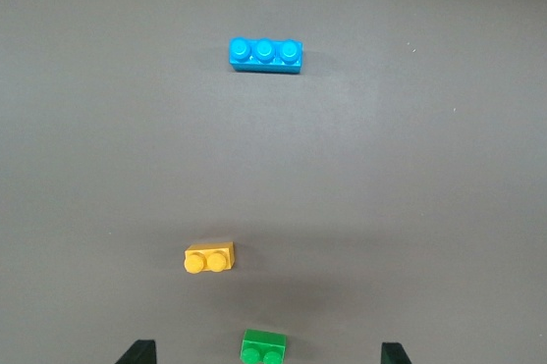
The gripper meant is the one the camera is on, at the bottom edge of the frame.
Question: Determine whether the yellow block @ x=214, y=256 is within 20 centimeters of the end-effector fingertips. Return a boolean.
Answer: false

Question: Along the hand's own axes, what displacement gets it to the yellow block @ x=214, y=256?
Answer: 10.1 centimeters to the left, 3.9 centimeters down, 35.8 centimeters forward

